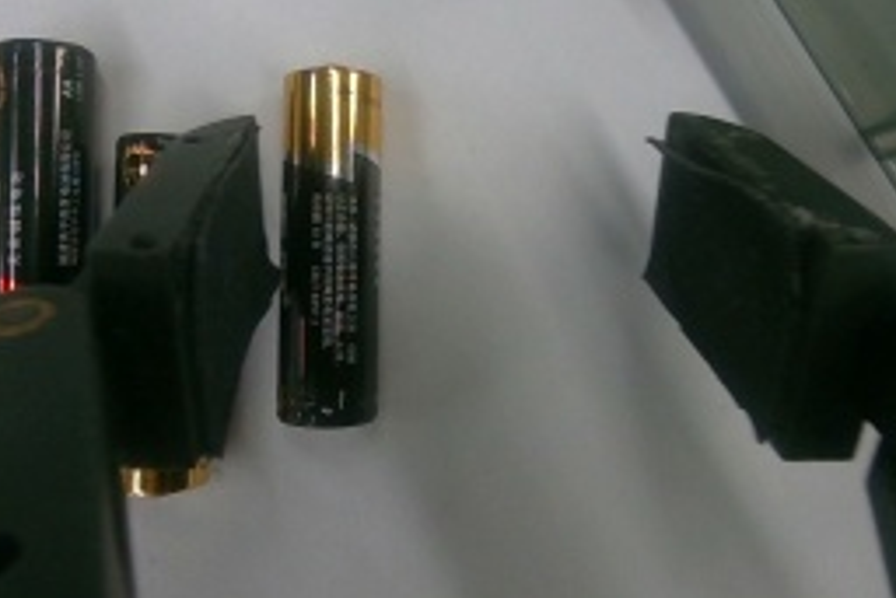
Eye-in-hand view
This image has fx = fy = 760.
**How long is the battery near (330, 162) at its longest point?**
4.9cm

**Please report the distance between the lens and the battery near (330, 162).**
10.3cm

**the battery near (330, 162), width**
1.3cm

